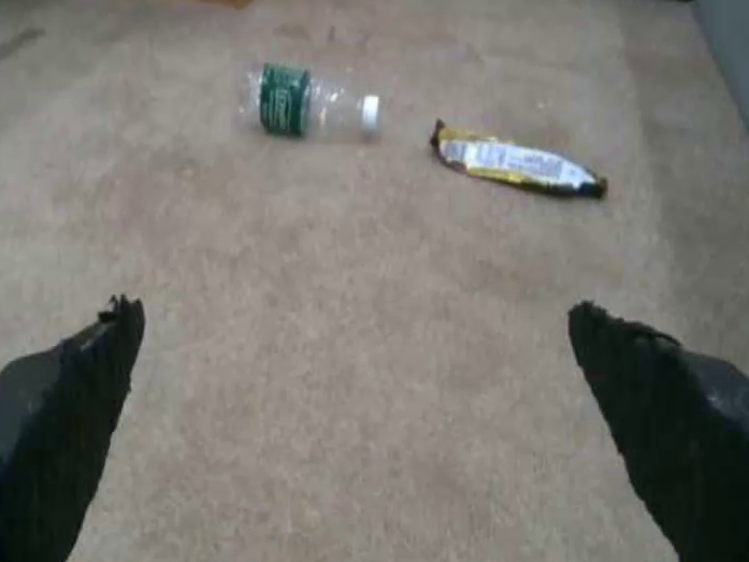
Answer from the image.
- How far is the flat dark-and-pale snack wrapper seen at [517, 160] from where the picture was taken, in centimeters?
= 60.4
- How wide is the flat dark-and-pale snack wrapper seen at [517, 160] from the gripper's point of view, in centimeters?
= 4.9
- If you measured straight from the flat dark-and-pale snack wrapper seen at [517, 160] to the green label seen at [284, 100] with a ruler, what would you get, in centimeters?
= 28.2
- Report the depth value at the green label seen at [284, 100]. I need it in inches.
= 25.3
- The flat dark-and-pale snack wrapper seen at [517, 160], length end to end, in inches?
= 7.8
